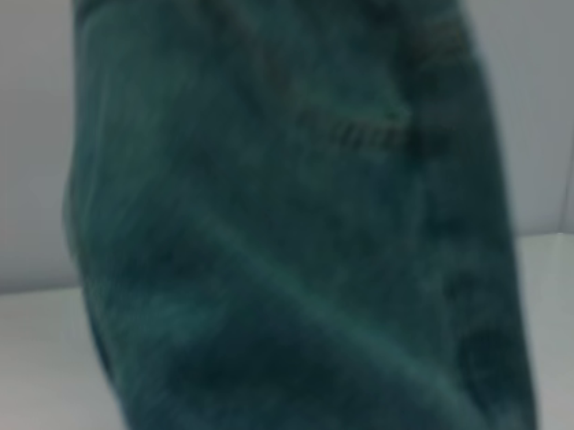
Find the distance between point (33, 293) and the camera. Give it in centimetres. From the lens, point (33, 293) is about 66.3 centimetres away.
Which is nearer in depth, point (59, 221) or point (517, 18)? In this photo, of point (59, 221) and point (517, 18), the one closer to the camera is point (59, 221).
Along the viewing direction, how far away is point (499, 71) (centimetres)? Point (499, 71) is at a depth of 92.1 centimetres.
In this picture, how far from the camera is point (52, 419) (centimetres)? Point (52, 419) has a depth from the camera of 44.7 centimetres.
